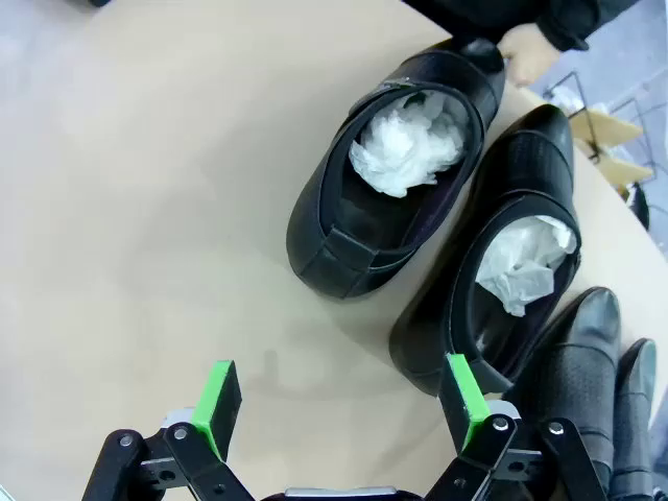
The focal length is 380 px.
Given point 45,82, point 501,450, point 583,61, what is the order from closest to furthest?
point 501,450, point 45,82, point 583,61

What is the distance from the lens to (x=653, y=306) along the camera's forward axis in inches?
12.46

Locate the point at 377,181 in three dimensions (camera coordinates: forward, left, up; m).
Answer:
(0.223, -0.026, 0.047)

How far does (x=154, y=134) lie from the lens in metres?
0.258

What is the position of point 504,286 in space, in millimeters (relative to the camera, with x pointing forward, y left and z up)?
(214, -104, -17)

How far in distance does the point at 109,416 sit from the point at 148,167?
18.6cm

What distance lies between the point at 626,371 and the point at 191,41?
49.3 centimetres

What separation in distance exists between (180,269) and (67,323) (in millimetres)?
100

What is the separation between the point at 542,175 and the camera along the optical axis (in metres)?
0.236

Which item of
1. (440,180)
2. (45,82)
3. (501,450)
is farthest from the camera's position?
(45,82)

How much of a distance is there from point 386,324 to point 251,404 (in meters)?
0.110

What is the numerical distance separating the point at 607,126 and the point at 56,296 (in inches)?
61.15

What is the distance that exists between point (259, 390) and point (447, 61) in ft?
0.870

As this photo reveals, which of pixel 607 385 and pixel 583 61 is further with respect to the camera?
pixel 583 61

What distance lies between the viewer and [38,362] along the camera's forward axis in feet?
0.716

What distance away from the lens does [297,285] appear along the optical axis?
259mm

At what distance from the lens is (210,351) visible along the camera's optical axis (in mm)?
244

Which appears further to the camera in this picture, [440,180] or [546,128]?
[546,128]

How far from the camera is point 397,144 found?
0.714 feet

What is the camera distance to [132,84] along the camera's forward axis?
261mm

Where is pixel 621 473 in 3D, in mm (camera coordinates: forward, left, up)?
(208, -235, -175)

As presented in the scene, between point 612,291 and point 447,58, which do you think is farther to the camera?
point 612,291

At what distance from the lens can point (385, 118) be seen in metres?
0.217
